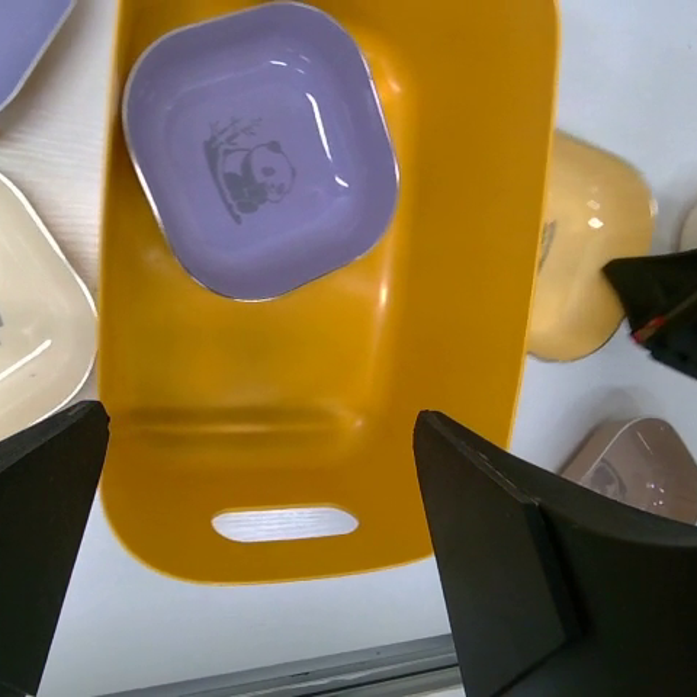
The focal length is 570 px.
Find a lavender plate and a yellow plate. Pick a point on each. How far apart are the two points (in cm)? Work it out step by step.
Lavender plate: at (259, 138), depth ≈ 33.1 cm
Yellow plate: at (601, 206), depth ≈ 39.5 cm
Gap in the image plane ≈ 23.8 cm
Depth gap = 39.5 − 33.1 = 6.4 cm
Distance = √(gap in the image plane² + depth gap²) = √(23.8² + 6.4²) = 24.6 cm
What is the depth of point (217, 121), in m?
0.321
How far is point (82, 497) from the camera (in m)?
0.135
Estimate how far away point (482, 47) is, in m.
0.303
